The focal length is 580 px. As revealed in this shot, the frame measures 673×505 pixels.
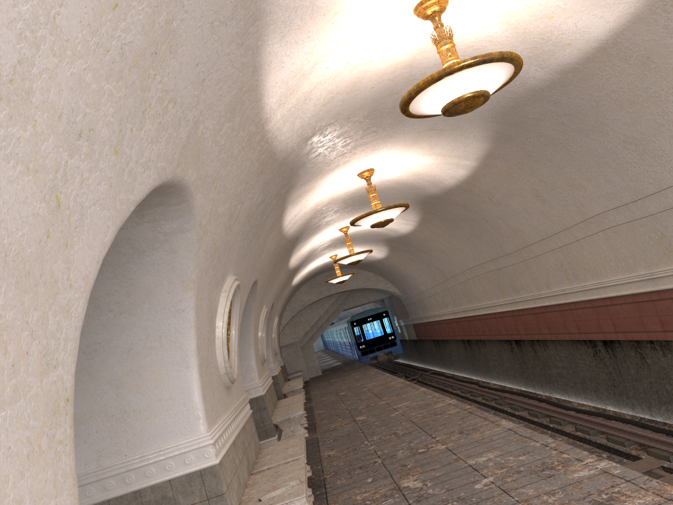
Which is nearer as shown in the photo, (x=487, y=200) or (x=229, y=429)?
(x=229, y=429)

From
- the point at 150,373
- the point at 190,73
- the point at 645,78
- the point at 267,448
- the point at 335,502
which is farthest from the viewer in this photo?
the point at 267,448

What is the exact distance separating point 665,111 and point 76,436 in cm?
623

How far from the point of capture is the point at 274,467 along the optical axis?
6.43m

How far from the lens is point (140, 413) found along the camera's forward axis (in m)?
4.76

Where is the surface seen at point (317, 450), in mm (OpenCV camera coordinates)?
(-295, 3110, 9178)

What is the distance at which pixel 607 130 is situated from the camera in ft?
21.9

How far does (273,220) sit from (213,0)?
533 centimetres

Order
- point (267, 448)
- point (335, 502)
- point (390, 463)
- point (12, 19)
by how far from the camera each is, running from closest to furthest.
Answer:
1. point (12, 19)
2. point (335, 502)
3. point (390, 463)
4. point (267, 448)

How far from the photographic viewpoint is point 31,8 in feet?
5.20

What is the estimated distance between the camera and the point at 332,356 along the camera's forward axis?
3984 centimetres

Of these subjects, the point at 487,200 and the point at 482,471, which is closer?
the point at 482,471

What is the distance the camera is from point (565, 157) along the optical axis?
769 cm

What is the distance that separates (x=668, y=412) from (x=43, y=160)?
29.7ft

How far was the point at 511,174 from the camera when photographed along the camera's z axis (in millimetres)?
9003

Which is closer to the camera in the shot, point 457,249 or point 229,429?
point 229,429

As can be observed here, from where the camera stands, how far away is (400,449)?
7560 mm

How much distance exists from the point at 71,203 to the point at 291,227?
786 centimetres

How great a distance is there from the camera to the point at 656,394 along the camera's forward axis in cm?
856

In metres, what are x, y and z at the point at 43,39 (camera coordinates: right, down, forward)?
(-0.85, -0.61, 1.68)

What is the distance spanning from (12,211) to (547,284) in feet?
33.7

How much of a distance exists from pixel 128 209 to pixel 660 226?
661 centimetres

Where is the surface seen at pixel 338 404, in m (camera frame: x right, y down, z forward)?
(0.05, 3.60, 13.80)
